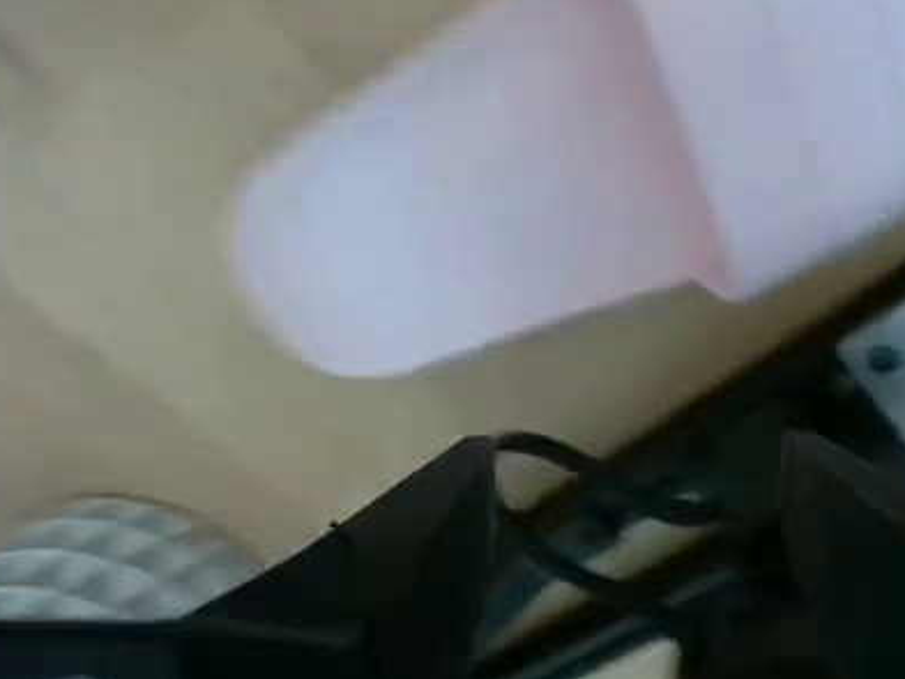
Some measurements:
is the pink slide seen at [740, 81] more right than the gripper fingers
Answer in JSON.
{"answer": true}

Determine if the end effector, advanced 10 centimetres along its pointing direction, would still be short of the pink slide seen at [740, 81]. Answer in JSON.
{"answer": false}

